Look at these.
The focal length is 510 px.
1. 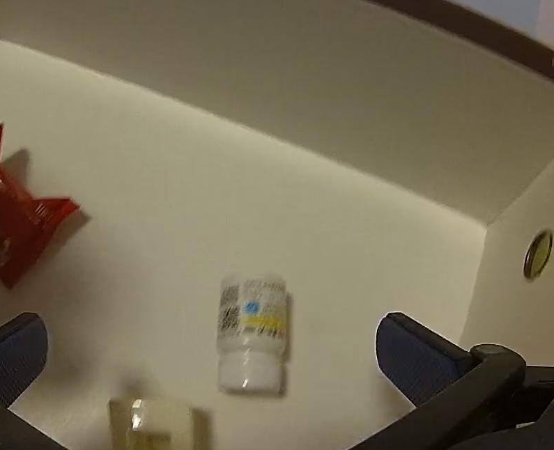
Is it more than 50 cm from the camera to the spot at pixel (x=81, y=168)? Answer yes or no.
No

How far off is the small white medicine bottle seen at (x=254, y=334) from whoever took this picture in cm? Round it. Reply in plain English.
The small white medicine bottle seen at (x=254, y=334) is at a depth of 20 cm.

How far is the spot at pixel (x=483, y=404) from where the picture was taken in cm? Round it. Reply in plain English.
From the viewpoint of this photo, the spot at pixel (x=483, y=404) is 8 cm away.

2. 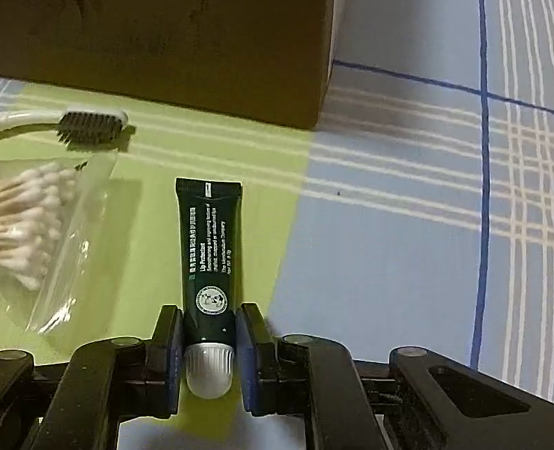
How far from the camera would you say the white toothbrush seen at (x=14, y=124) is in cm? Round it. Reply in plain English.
The white toothbrush seen at (x=14, y=124) lies at roughly 22 cm from the camera.

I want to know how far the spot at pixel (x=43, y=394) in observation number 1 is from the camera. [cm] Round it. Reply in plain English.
The spot at pixel (x=43, y=394) in observation number 1 has a depth from the camera of 20 cm.

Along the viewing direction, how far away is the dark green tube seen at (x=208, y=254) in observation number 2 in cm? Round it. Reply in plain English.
The distance between the camera and the dark green tube seen at (x=208, y=254) in observation number 2 comes out to 17 cm.

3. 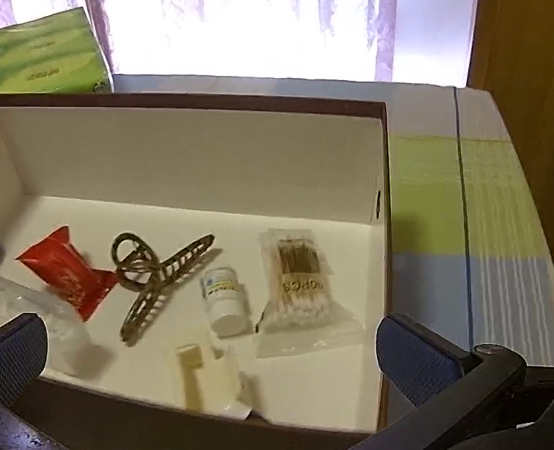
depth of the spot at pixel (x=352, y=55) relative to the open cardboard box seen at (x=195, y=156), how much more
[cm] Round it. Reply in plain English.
The spot at pixel (x=352, y=55) sits deeper in the scene than the open cardboard box seen at (x=195, y=156), by 108 cm.

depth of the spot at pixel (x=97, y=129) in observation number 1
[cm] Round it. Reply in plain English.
The camera sees the spot at pixel (x=97, y=129) in observation number 1 at a depth of 26 cm.

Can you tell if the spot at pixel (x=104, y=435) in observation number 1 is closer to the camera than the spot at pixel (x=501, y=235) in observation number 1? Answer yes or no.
Yes

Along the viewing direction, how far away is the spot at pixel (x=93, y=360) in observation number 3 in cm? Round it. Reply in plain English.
The spot at pixel (x=93, y=360) in observation number 3 has a depth from the camera of 35 cm.

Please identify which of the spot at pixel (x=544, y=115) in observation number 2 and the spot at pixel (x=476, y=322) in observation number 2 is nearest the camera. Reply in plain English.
Comparing the spot at pixel (x=544, y=115) in observation number 2 with the spot at pixel (x=476, y=322) in observation number 2, the nearer to the camera is the spot at pixel (x=476, y=322) in observation number 2.

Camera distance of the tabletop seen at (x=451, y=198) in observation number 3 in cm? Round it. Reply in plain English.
The tabletop seen at (x=451, y=198) in observation number 3 is at a depth of 47 cm.

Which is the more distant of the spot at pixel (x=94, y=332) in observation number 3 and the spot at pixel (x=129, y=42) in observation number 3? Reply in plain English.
Between the spot at pixel (x=94, y=332) in observation number 3 and the spot at pixel (x=129, y=42) in observation number 3, the greater distance from the camera belongs to the spot at pixel (x=129, y=42) in observation number 3.

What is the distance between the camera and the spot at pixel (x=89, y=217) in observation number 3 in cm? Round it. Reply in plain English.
The depth of the spot at pixel (x=89, y=217) in observation number 3 is 46 cm.

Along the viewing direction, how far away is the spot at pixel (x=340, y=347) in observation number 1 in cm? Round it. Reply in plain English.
The distance between the lens and the spot at pixel (x=340, y=347) in observation number 1 is 23 cm.

